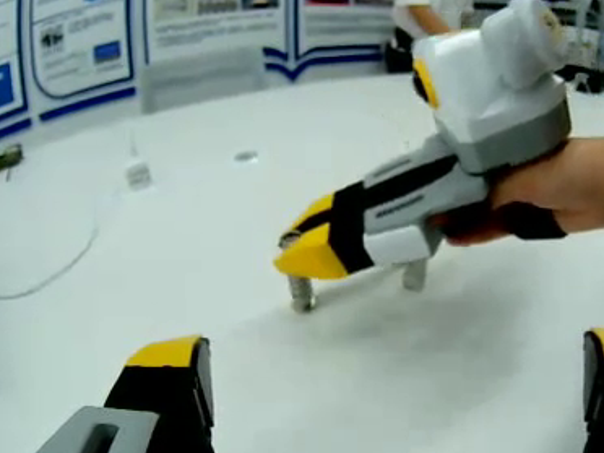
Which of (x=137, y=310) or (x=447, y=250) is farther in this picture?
(x=447, y=250)

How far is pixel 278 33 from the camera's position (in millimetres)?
2065

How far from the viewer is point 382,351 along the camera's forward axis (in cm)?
20.4

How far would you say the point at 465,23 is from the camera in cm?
134.2

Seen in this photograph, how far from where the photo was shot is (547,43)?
97mm

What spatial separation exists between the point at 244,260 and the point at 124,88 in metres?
2.020

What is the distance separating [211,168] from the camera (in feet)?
1.646

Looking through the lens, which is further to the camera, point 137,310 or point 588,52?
point 588,52

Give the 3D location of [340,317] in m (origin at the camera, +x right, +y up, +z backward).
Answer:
(0.024, -0.064, -0.235)

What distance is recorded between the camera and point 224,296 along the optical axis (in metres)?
0.267

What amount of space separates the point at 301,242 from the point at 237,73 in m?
1.018

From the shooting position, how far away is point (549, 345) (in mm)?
173

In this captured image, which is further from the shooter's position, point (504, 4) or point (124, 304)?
point (504, 4)

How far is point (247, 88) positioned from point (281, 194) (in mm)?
802

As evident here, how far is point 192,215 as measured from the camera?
0.384m

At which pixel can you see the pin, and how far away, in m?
(301, 296), 0.237 m

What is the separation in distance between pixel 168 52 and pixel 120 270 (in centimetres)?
197.5

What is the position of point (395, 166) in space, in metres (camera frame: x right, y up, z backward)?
(0.059, 0.038, -0.210)
